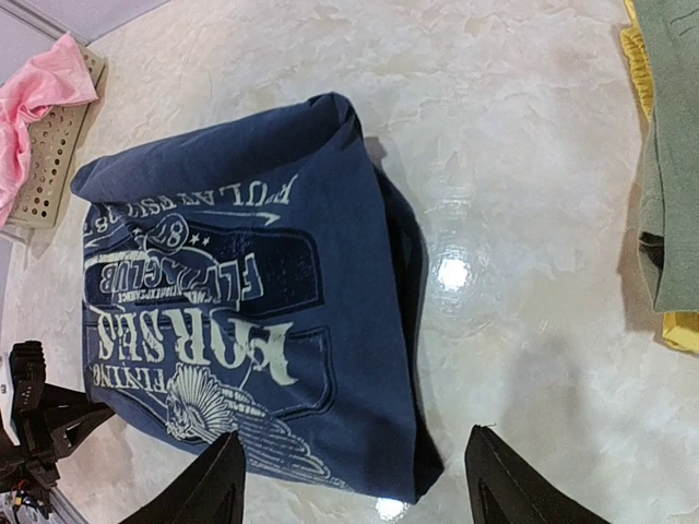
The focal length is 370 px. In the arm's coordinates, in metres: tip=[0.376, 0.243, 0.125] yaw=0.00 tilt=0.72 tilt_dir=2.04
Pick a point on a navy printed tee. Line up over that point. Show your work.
Navy printed tee: pixel (253, 253)
Spot straight below the gripper: (431, 390)
Offset right in the image ≈ -0.096 m
Offset up in the image ≈ 0.082 m
Image right, in the arm's axes = (cos(yaw), sin(yaw)) = (cos(0.00), sin(0.00)) = (1.000, 0.000)
Image up, in the arm's axes = (-sin(yaw), cos(yaw)) = (0.000, 1.000)
Move = offset right × image right + offset up × image up = -0.096 × (1.000, 0.000) + 0.082 × (0.000, 1.000) = (-0.096, 0.082) m
Goal = tip + move = (0.376, 0.243) + (-0.096, 0.082) = (0.280, 0.325) m
Distance to move = √((-0.096)² + 0.082²) = 0.126 m
Already lined up (within 0.02 m)? 0.126 ≥ 0.02, so no
